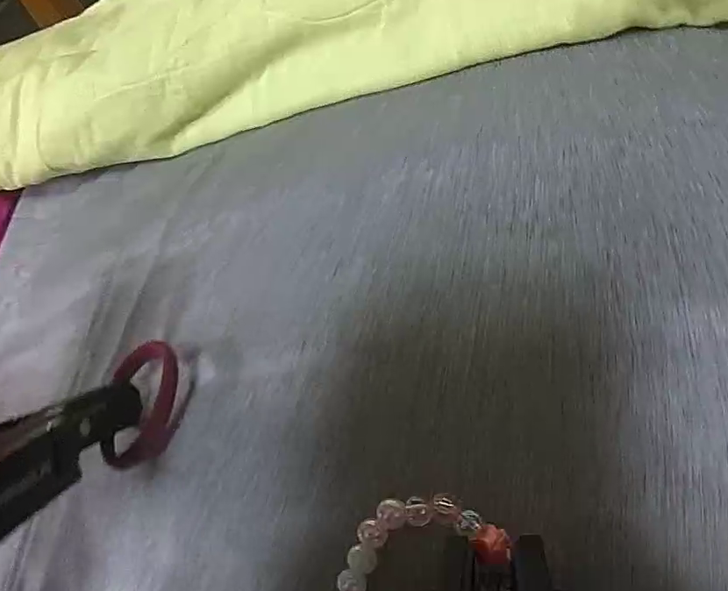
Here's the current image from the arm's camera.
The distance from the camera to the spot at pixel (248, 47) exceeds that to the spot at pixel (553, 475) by 19.2 cm.
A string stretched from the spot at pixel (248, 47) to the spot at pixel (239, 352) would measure 21.3 cm.
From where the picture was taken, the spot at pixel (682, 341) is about 13.3 cm away.
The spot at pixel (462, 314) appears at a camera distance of 17.2 cm.
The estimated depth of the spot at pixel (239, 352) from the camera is 21.1 cm.
